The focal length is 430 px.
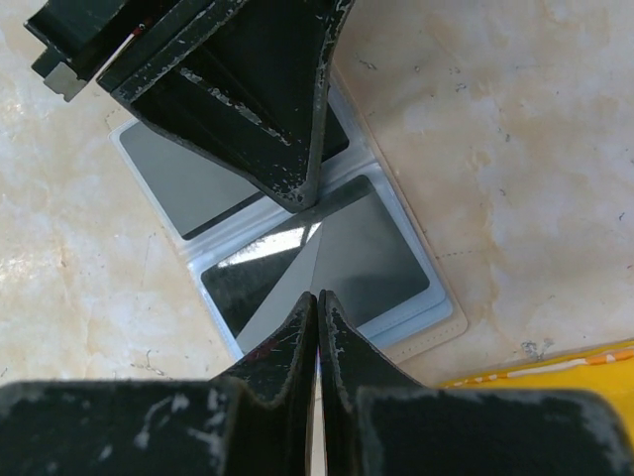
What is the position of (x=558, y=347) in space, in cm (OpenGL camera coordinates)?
(10.2, -4.6, -17.7)

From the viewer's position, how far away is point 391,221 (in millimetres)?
179

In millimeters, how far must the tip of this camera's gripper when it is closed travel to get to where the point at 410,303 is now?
53

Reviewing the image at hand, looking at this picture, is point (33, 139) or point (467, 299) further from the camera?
point (33, 139)

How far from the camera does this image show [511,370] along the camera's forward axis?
0.179 m

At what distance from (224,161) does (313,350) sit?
7.7 cm

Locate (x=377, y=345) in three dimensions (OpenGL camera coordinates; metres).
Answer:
(0.027, -0.047, -0.188)

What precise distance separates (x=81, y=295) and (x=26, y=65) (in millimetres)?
111

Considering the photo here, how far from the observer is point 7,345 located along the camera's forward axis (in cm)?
22.0

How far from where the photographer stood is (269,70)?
0.123 m

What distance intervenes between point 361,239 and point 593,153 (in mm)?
100

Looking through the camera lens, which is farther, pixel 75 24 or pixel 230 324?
pixel 230 324

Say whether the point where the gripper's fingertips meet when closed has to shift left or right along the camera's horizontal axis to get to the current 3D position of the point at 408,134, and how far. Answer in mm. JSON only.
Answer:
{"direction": "right", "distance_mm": 38}

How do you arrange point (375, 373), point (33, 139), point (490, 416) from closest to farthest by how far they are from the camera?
point (490, 416) → point (375, 373) → point (33, 139)

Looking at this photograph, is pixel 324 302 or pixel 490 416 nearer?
pixel 490 416

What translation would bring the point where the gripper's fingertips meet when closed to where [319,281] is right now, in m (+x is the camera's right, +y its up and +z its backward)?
(0.000, 0.003, -0.040)

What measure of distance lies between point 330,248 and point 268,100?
0.244 ft

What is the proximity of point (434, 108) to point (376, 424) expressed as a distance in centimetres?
16.5

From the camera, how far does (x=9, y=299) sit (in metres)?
0.218

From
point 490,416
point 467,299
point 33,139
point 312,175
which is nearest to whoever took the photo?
point 490,416

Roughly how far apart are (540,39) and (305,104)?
105 mm

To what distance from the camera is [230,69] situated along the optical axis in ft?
0.406

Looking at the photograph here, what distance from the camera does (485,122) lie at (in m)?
0.173

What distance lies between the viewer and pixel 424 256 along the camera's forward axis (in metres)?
0.180

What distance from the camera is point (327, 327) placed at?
106mm

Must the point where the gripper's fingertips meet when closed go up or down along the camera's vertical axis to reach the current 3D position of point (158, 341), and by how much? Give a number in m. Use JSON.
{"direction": "down", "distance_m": 0.028}

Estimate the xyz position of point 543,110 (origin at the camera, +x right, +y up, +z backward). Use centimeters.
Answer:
(9.1, 5.1, -16.9)
